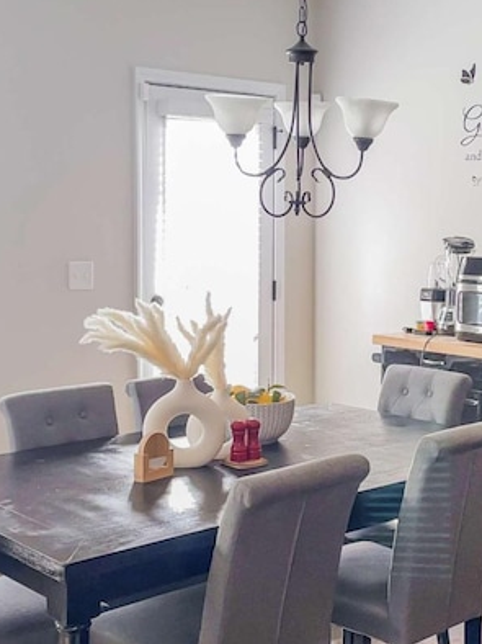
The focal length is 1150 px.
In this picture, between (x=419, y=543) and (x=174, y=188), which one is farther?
(x=174, y=188)

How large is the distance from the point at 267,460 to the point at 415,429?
0.68m

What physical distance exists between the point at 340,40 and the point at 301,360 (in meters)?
1.64

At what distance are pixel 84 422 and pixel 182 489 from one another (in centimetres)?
78

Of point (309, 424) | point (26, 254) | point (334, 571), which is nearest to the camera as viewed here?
point (334, 571)

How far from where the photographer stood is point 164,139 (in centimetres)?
540

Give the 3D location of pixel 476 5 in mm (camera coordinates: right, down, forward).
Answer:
(1059, -1416, 5235)

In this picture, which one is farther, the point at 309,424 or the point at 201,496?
the point at 309,424

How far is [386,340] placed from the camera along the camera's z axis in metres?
5.13

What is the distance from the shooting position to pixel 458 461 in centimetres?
288

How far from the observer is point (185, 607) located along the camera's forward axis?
110 inches

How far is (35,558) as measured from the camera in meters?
2.41

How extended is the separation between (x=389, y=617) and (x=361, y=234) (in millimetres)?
3154

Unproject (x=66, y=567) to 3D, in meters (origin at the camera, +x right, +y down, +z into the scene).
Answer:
(-0.35, 0.50, 2.33)

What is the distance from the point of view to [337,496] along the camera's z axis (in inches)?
103

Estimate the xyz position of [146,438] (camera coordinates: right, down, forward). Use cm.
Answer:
(-25, 31, 301)

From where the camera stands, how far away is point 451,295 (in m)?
5.16

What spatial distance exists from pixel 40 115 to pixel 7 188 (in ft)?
1.15

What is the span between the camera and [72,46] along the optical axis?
16.6 feet

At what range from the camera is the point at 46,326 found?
5.03m

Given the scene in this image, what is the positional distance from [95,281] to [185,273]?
51cm

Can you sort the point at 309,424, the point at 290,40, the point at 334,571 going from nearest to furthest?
the point at 334,571 < the point at 309,424 < the point at 290,40
